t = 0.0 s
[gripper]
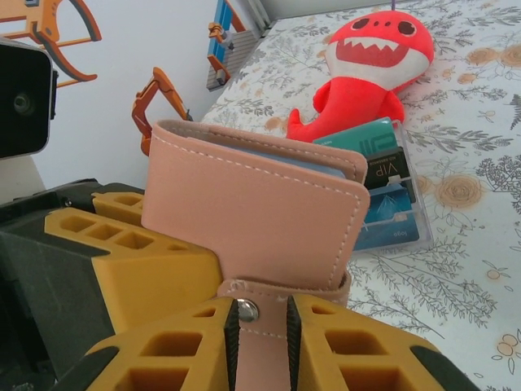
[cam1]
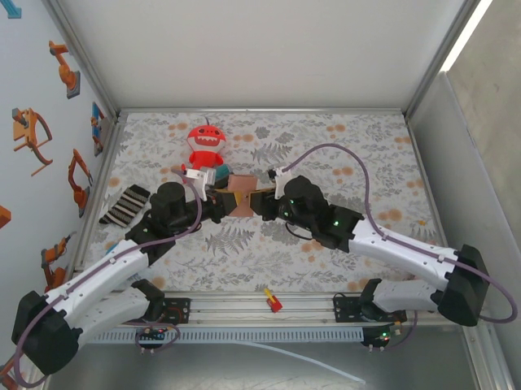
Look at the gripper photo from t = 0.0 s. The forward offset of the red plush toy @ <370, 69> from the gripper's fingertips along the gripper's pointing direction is 33.7 centimeters.
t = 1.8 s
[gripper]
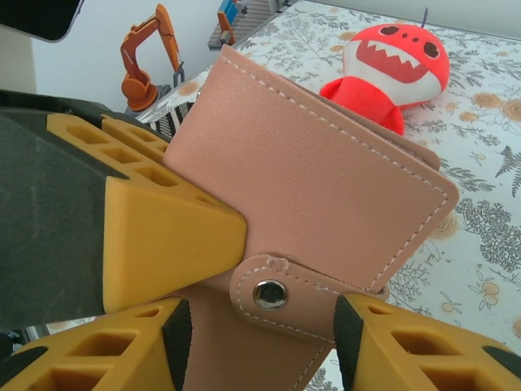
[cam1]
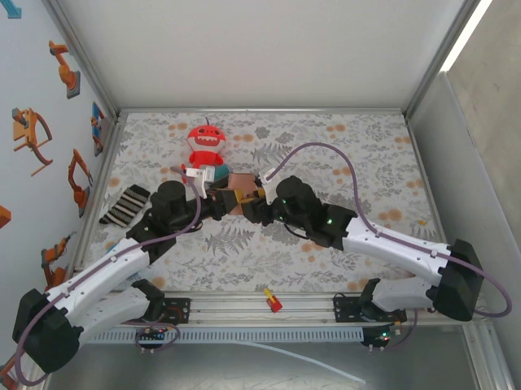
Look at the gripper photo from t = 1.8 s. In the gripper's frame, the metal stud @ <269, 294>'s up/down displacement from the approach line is 0.7 centimeters up.
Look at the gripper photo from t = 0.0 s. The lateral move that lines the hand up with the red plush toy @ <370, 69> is 12.9 centimeters right.
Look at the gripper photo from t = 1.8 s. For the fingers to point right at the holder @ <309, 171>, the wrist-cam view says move up.
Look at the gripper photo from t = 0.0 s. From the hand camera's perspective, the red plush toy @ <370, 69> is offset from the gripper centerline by 3.8 centimeters up.
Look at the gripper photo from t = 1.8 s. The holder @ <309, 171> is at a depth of 8.5 centimeters.
